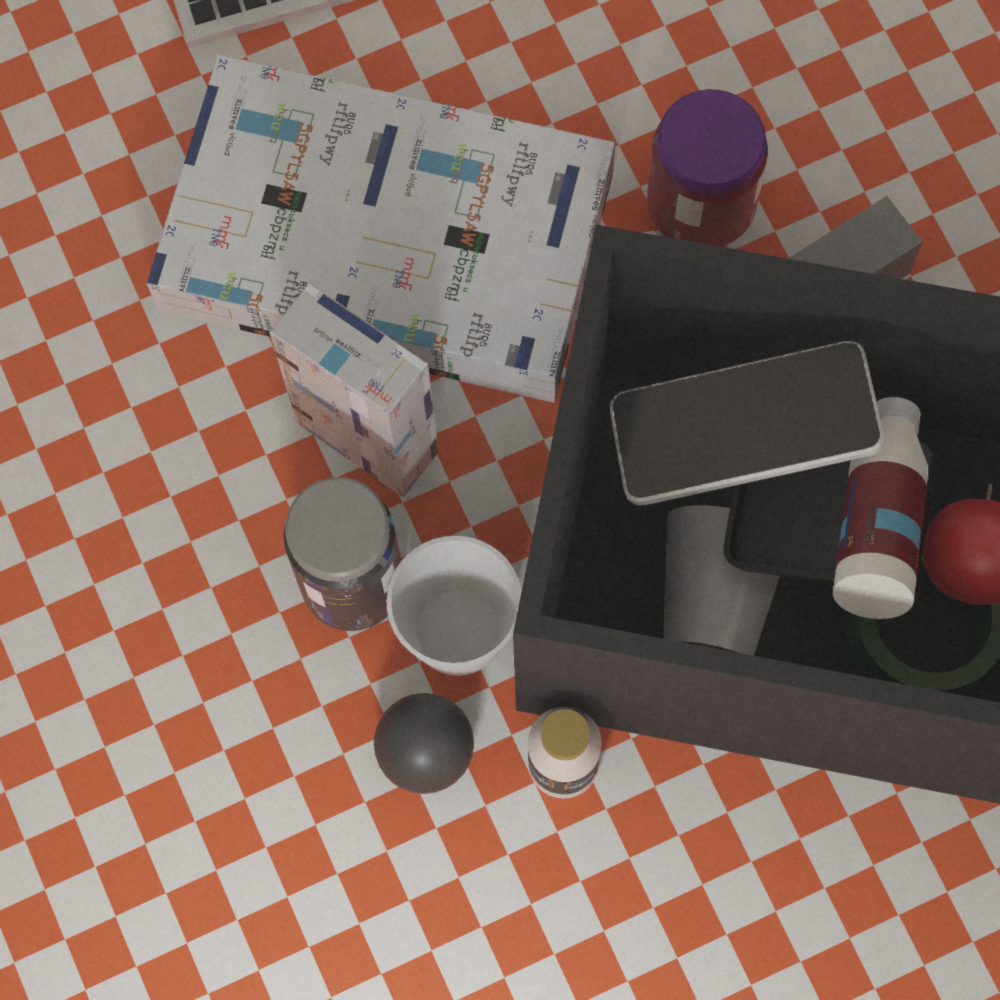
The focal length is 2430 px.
As the crow flies, the phone at pixel 746,423 to the bottle at pixel 564,752 is 0.23 metres.
The box at pixel 357,389 has a depth from the camera of 1.49 metres.
Straight-line distance, the box at pixel 357,389 to the cup at pixel 454,603: 0.21 metres.
